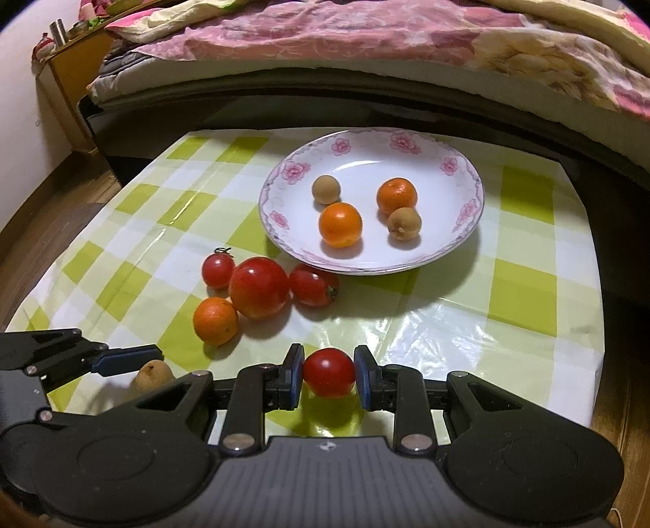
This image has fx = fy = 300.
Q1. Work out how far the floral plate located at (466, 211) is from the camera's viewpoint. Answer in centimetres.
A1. I'd say 20.3 centimetres.

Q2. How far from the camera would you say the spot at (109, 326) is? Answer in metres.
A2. Around 0.226 metres.

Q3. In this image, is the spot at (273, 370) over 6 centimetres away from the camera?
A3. yes

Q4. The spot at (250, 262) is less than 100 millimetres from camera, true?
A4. no

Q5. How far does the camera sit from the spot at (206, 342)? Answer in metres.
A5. That's 0.195 metres.

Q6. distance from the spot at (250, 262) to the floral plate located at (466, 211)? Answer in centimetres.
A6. Just about 15.9 centimetres.

